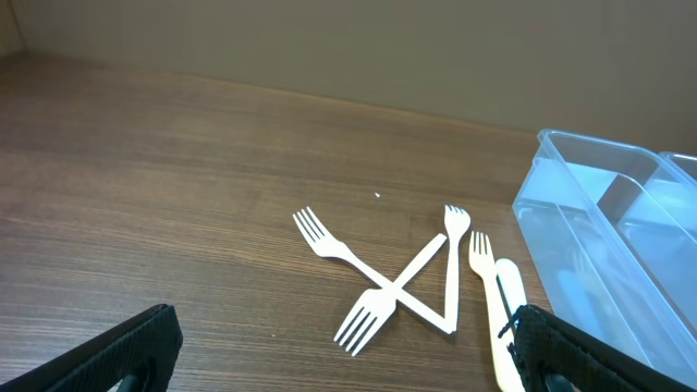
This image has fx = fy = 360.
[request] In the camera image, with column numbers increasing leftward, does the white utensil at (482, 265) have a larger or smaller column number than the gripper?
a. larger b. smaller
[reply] b.
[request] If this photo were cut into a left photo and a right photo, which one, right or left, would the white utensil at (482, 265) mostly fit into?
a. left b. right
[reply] b.
